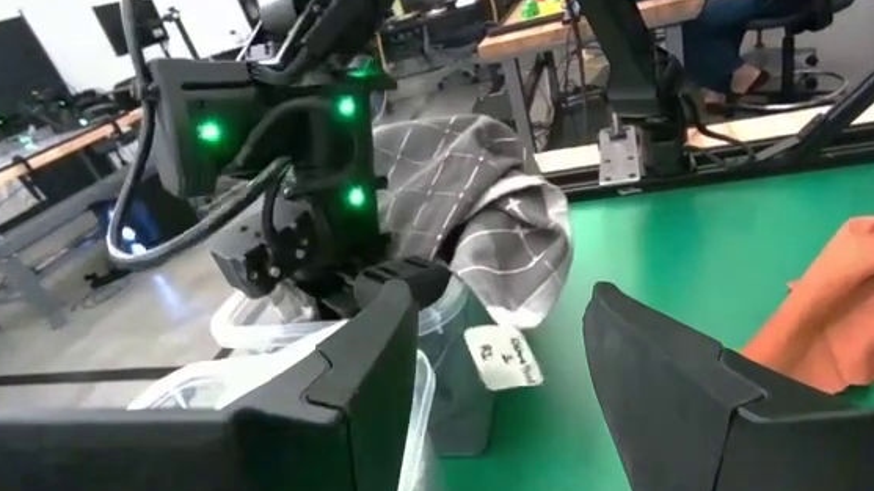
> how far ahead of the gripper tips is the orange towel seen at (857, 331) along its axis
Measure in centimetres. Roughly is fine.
Approximately 20 cm.
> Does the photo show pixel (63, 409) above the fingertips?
No.
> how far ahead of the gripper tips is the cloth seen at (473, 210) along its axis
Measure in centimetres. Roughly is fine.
Approximately 25 cm.
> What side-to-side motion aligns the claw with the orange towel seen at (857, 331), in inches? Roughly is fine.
Roughly 10 in to the right for the orange towel seen at (857, 331).
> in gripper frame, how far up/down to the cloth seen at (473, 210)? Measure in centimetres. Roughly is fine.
For the arm to point straight at the cloth seen at (473, 210), its up/down shift in the end effector's frame is 6 cm down.
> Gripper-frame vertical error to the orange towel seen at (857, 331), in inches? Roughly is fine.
The gripper's vertical error to the orange towel seen at (857, 331), expressed in its own frame, is 5 in down.
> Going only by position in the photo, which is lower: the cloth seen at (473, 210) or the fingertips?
In the photo, the fingertips appear lower than the cloth seen at (473, 210).
